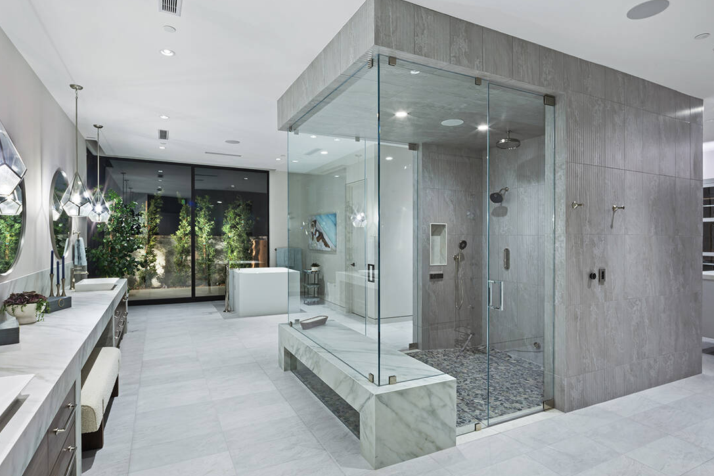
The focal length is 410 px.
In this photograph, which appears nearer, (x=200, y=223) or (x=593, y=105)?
(x=593, y=105)

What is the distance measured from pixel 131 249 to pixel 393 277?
496 cm

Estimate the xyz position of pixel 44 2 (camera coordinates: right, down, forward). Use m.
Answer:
(-1.90, -1.43, 2.48)

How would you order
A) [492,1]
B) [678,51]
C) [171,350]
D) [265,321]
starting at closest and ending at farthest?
[492,1]
[678,51]
[171,350]
[265,321]

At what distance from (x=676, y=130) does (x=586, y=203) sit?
1517mm

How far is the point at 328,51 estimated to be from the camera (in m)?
3.00

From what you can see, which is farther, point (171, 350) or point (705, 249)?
point (705, 249)

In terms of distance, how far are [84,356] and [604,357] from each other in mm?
3708

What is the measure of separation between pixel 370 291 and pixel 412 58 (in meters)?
1.50

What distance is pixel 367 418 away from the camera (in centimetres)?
247

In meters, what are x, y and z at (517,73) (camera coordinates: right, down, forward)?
(1.13, -1.17, 2.96)

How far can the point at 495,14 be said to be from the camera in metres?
2.61

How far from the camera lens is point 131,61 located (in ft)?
10.9

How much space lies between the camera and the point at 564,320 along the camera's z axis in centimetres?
318

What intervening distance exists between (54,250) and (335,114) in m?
3.22

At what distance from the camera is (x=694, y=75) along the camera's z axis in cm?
355

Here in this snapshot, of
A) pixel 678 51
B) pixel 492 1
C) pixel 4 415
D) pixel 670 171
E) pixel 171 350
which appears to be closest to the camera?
pixel 4 415

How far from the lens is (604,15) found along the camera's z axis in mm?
2614

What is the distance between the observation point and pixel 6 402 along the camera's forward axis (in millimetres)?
1347

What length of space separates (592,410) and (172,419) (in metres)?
3.16

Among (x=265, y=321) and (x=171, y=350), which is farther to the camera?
(x=265, y=321)

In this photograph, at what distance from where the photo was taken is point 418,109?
2.93 metres

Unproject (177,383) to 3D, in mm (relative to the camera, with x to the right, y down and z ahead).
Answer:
(-1640, 1327, 3737)
